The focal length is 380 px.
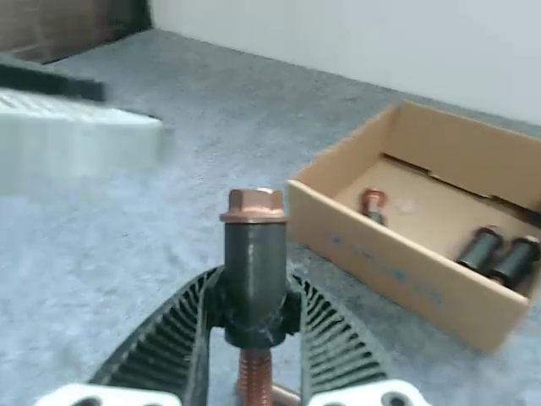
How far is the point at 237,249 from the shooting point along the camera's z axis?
10.3 centimetres

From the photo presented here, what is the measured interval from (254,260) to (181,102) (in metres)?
0.41

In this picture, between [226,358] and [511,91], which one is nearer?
[226,358]

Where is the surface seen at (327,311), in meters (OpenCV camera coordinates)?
(0.013, 0.029, 0.101)

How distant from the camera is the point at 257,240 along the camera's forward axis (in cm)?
10.2

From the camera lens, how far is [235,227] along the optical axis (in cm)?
10.3

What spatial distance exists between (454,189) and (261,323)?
265 millimetres

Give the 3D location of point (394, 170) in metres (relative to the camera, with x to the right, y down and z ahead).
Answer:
(0.103, -0.030, 0.343)

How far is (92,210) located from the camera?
32.2cm

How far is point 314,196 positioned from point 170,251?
117 millimetres

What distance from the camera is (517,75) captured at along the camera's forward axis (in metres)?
0.39

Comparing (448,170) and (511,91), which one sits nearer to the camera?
(448,170)

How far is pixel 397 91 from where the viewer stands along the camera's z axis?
0.47m

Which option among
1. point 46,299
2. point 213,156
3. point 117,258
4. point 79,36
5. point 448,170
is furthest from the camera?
point 79,36

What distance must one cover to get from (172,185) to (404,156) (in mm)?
209

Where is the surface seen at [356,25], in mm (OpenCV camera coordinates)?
(93, -216, 467)

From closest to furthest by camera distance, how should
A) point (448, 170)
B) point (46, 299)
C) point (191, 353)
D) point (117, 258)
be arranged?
point (191, 353) → point (46, 299) → point (117, 258) → point (448, 170)

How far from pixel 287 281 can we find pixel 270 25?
1.671 feet

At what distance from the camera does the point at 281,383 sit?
0.20m

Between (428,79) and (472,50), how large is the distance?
0.06 m

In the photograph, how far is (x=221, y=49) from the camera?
2.008ft

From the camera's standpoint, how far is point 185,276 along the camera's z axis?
263 mm

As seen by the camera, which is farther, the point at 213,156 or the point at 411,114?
the point at 213,156
